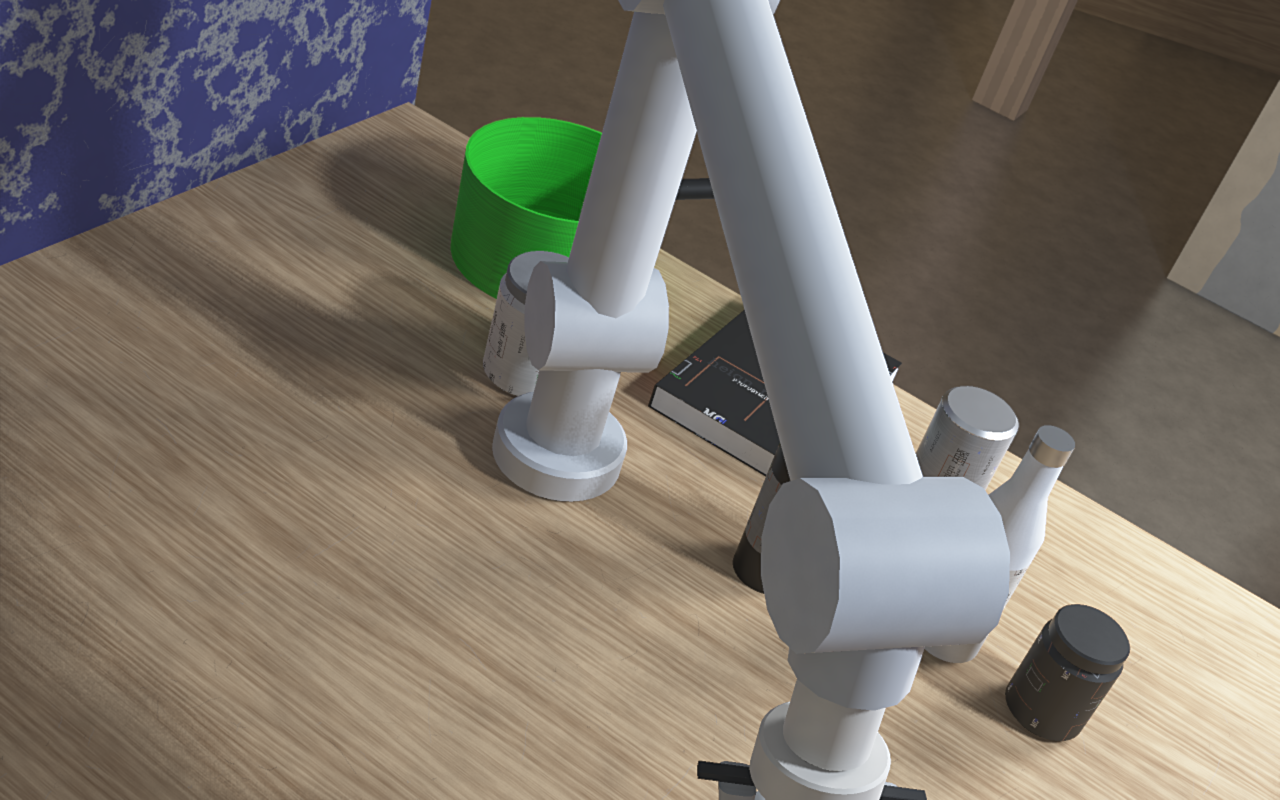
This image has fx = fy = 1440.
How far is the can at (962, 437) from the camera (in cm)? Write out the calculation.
Physical size ≈ 7.2 cm
Opposite edges: (931, 422), (1003, 456)
Apparent size = sqrt((1003 - 931)^2 + (456 - 422)^2) = 80 px
Distance from the camera = focal length * physical size / apparent size = 1440 * 7.2 / 80 = 129.6 cm
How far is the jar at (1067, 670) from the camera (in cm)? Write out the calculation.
Physical size ≈ 11.4 cm
Opposite edges: (1028, 730), (1106, 614)
Apparent size = sqrt((1106 - 1028)^2 + (730 - 614)^2) = 140 px
Distance from the camera = focal length * physical size / apparent size = 1440 * 11.4 / 140 = 117.3 cm
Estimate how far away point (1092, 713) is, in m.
1.17
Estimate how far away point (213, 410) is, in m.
1.24
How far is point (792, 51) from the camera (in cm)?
375.2
